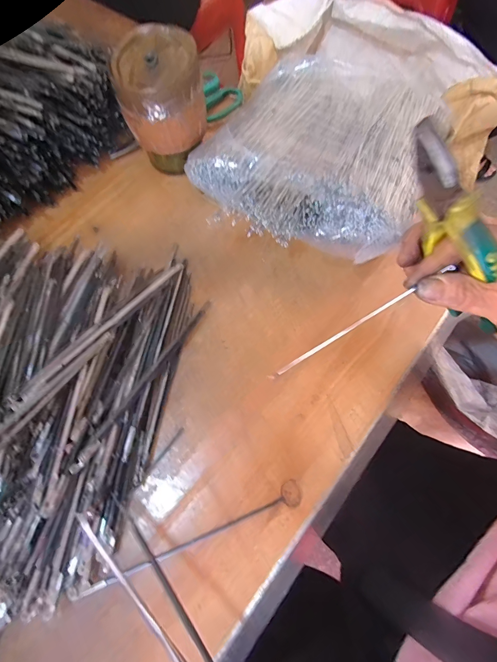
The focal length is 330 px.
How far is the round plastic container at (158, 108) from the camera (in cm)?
34.6
